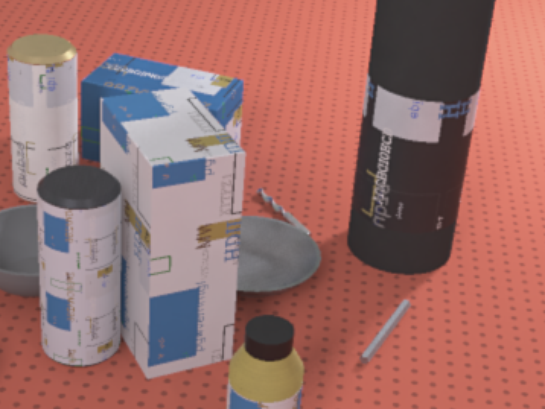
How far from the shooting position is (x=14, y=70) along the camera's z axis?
3.092 ft

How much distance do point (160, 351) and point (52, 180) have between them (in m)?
0.137

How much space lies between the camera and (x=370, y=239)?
94.5 cm

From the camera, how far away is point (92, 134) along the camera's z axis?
105.8 centimetres

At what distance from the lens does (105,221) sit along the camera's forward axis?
76.8 centimetres

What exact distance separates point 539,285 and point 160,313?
1.084ft

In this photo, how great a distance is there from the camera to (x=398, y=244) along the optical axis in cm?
93.5

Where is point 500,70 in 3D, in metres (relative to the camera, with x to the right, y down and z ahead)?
(0.255, -0.150, 1.316)

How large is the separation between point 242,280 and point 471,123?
8.41 inches

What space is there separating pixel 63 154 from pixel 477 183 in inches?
14.80

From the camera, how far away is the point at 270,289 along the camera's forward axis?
880mm

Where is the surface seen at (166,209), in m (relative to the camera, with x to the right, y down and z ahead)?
(-0.066, 0.003, 0.752)

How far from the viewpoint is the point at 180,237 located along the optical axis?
0.768 meters

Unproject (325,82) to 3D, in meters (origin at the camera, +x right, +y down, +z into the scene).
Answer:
(0.056, -0.129, 1.252)

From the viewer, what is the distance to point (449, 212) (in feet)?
3.063

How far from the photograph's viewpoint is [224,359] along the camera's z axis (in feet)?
2.753
